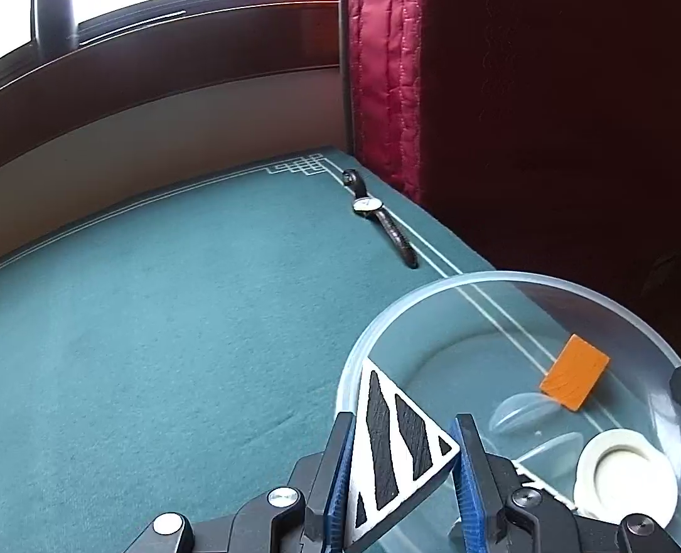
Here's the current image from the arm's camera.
Tell me the distance from the camera to the round white lid @ 627,479. (in centimeters) Tell me briefly.
Roughly 13.8 centimeters.
Give me the range from the camera to the wristwatch @ 380,215. (in centimeters) Tell me briefly.
I'd say 36.3 centimeters.
Okay, the red curtain @ 464,86 versus the orange block @ 575,372: which one's closer to the camera? Tell me briefly.
It looks like the orange block is nearer.
distance from camera to pixel 607,142, in centimeters? Tell me briefly.
Its depth is about 45.3 centimeters.
What distance separates pixel 503,395 from the camera, in centimeters? Tell me briefly.
21.4 centimeters from the camera.
Looking at this photo, what's the depth of pixel 670,128, in centimeters? Tell me briefly.
Estimated at 51.0 centimeters.
Where along the depth axis is pixel 439,344, counting from the camera, in centimeters? Tell me briefly.
It's 25.0 centimeters away.
